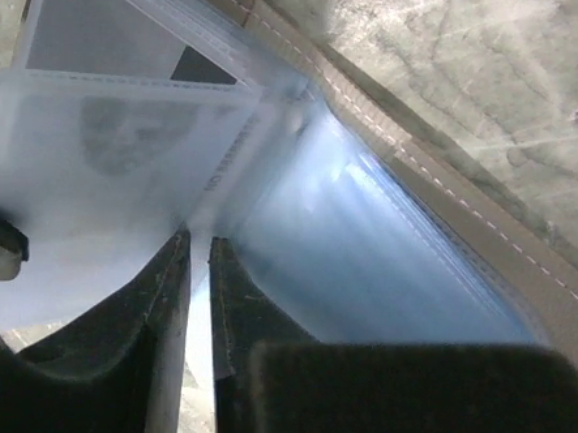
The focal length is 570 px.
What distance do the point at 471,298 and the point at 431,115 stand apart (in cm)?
3.9

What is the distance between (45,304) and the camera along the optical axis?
0.139 metres

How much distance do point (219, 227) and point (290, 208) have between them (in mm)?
20

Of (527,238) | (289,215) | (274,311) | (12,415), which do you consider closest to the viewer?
(12,415)

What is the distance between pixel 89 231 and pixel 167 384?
40 millimetres

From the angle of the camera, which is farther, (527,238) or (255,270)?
(255,270)

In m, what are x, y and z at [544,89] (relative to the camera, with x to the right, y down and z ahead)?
(0.043, -0.022, 0.101)

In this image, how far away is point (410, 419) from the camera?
0.106 ft

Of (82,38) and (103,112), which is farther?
(82,38)

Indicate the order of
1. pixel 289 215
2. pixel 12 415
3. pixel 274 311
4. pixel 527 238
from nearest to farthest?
pixel 12 415
pixel 274 311
pixel 527 238
pixel 289 215

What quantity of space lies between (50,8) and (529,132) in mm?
107

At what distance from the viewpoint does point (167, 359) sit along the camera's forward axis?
104 mm

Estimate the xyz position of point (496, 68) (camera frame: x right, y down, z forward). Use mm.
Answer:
(36, -26, 103)

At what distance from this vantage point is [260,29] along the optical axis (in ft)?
0.402

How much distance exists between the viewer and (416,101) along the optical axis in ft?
0.370

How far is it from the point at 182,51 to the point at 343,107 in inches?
1.49

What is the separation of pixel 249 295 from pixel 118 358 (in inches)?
1.38

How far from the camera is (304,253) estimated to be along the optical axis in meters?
0.137

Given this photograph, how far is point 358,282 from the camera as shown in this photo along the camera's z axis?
133 mm

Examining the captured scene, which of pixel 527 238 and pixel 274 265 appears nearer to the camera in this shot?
pixel 527 238

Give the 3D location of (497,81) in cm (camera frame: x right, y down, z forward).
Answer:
(3.7, -2.4, 10.4)

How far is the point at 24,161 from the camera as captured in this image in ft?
0.322

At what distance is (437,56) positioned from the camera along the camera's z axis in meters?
0.107
